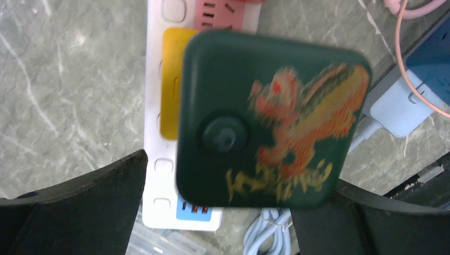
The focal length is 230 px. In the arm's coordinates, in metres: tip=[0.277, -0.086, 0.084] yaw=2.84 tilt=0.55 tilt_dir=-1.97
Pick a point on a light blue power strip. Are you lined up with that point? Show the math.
Light blue power strip: pixel (189, 212)
Where the gripper would land: (213, 120)
Error right in the picture ≈ -0.023 m
Error up in the picture ≈ -0.084 m
Picture right, in the arm's axes = (cos(yaw), sin(yaw)) = (cos(2.84), sin(2.84)) = (-0.955, 0.297)
Picture up, in the arm's axes = (-sin(yaw), cos(yaw)) = (-0.297, -0.955)
Move = error right * picture right + error up * picture up = -0.023 * (-0.955, 0.297) + (-0.084) * (-0.297, -0.955) = (0.047, 0.073) m
Target = tip + move = (0.277, -0.086) + (0.047, 0.073) = (0.324, -0.013) m
Distance to move = sqrt(0.047^2 + 0.073^2) = 0.087 m
Lined up (within 0.02 m)? 0.087 >= 0.02, so no
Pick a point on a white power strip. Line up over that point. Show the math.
White power strip: pixel (169, 13)
Where the gripper would land: (213, 120)
Error right in the picture ≈ -0.029 m
Error up in the picture ≈ 0.087 m
Picture right, in the arm's axes = (cos(yaw), sin(yaw)) = (cos(2.84), sin(2.84)) = (-0.955, 0.297)
Picture up, in the arm's axes = (-sin(yaw), cos(yaw)) = (-0.297, -0.955)
Move = error right * picture right + error up * picture up = -0.029 * (-0.955, 0.297) + 0.087 * (-0.297, -0.955) = (0.002, -0.092) m
Target = tip + move = (0.277, -0.086) + (0.002, -0.092) = (0.279, -0.178) m
Distance to move = sqrt(0.002^2 + (-0.092)^2) = 0.092 m
Lined up before the move (within 0.02 m)? 0.092 >= 0.02, so no
